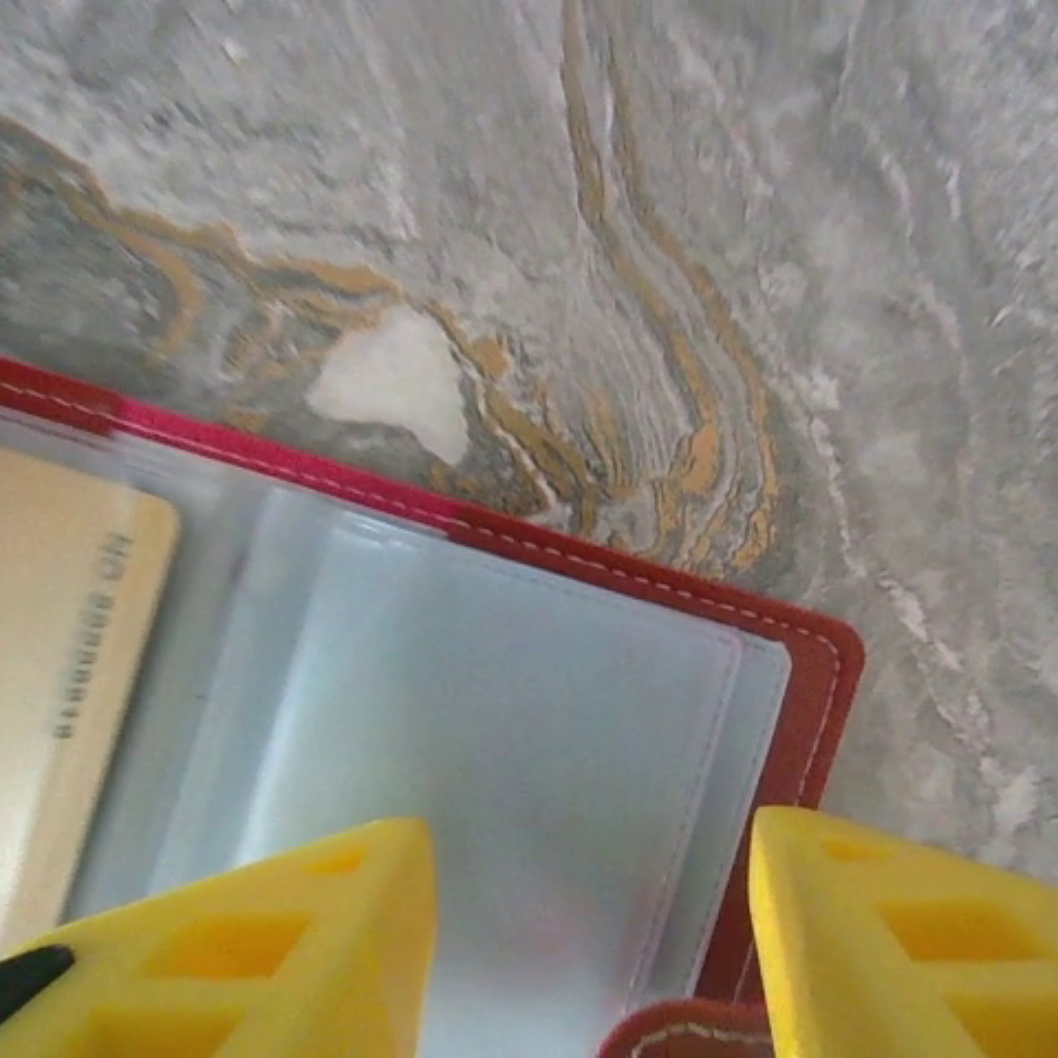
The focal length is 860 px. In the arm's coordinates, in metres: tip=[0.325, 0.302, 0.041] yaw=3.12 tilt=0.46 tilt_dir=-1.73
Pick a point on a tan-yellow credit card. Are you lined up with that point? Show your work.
Tan-yellow credit card: at (20, 563)
Spot straight below the gripper: (584, 808)
Error right in the image ≈ -0.066 m
Error up in the image ≈ 0.033 m
Image right, in the arm's axes = (cos(yaw), sin(yaw)) = (cos(3.12), sin(3.12)) = (-1.000, 0.022)
Image up, in the arm's axes = (-sin(yaw), cos(yaw)) = (-0.022, -1.000)
Move = error right × image right + error up × image up = -0.066 × (-1.000, 0.022) + 0.033 × (-0.022, -1.000) = (0.065, -0.034) m
Goal = tip + move = (0.325, 0.302) + (0.065, -0.034) = (0.390, 0.268) m
Length of the move = √(0.065² + (-0.034)²) = 0.073 m
Lined up (within 0.02 m)? 0.073 ≥ 0.02, so no
